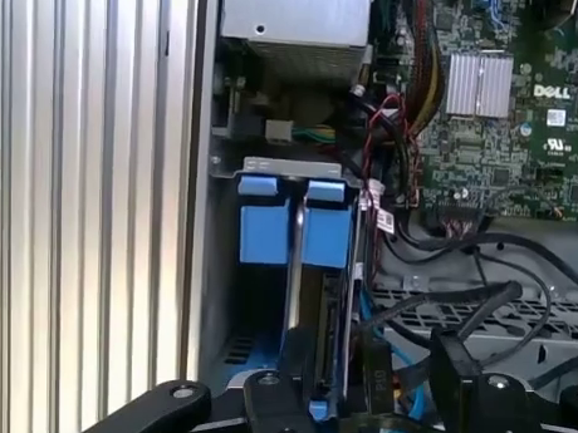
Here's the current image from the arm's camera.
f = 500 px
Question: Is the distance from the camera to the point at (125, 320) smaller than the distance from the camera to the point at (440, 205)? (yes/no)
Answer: no

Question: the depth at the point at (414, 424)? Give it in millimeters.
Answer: 208 mm

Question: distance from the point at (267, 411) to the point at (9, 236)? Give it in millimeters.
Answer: 369 mm

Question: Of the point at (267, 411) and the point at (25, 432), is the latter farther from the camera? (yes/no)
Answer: yes

